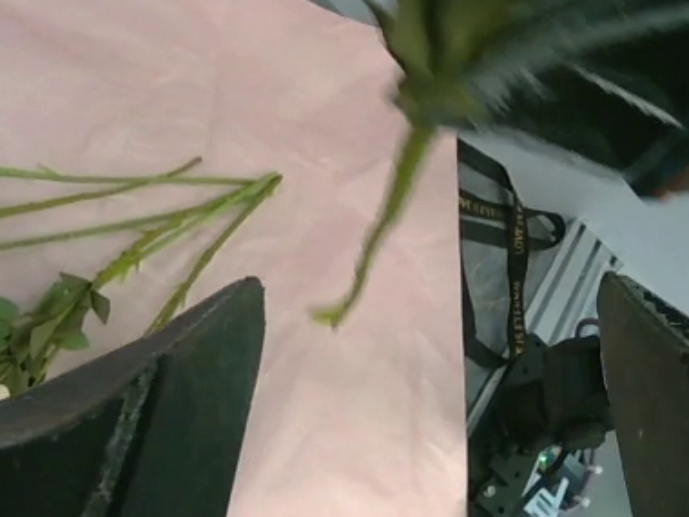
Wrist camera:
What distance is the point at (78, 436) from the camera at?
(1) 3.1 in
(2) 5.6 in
1
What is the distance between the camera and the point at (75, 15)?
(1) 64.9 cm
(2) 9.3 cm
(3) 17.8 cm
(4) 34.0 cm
1
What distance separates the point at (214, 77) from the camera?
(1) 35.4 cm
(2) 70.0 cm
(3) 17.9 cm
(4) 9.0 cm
2
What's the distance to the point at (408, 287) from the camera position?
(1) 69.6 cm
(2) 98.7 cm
1
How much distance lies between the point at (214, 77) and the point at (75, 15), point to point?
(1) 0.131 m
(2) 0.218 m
1
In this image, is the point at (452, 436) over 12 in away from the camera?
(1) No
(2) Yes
2
